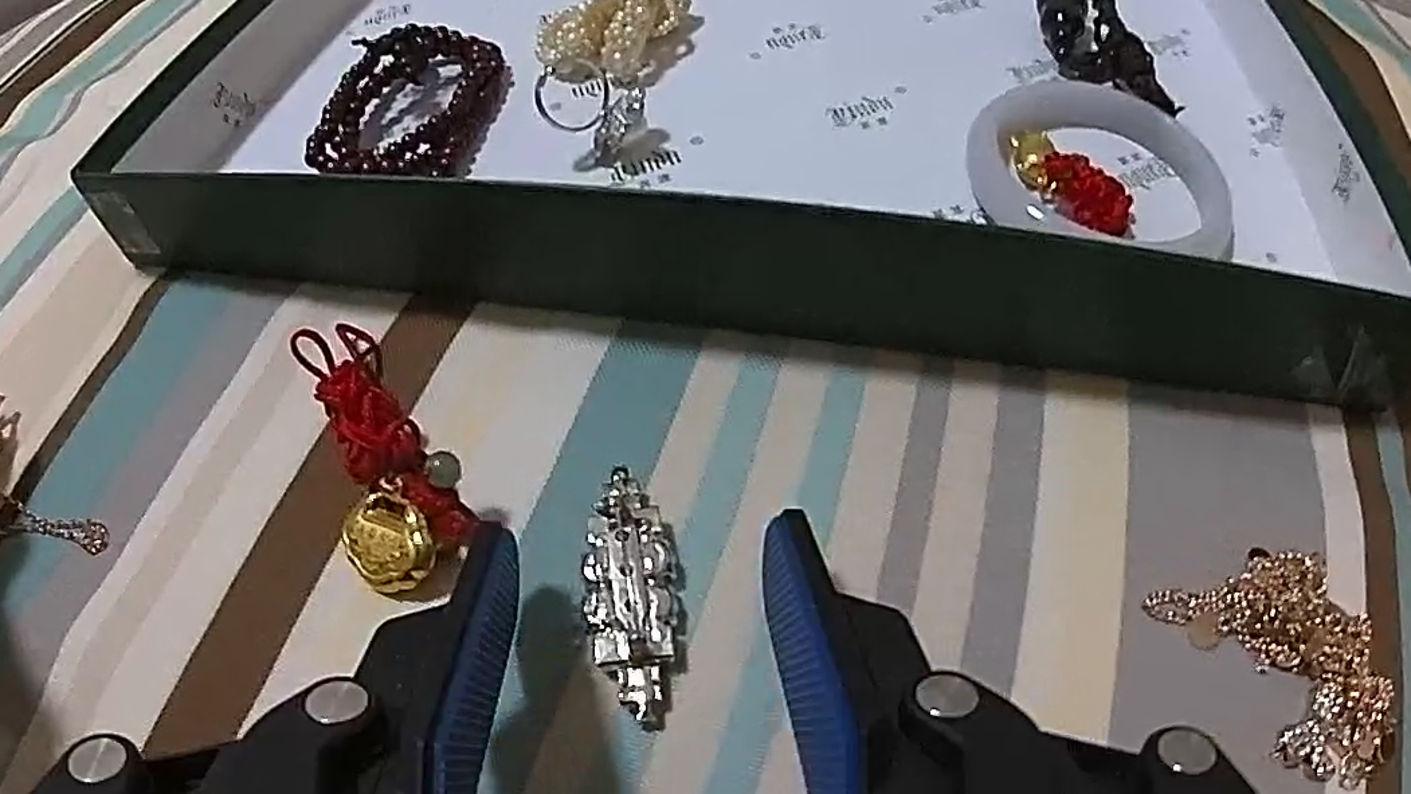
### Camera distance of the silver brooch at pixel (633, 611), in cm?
12.5 centimeters.

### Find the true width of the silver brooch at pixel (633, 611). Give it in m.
0.017 meters.

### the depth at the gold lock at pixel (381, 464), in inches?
5.5 inches.

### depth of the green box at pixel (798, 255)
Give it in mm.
139 millimeters.

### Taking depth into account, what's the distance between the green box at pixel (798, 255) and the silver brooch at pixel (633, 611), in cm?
6.5 centimeters.

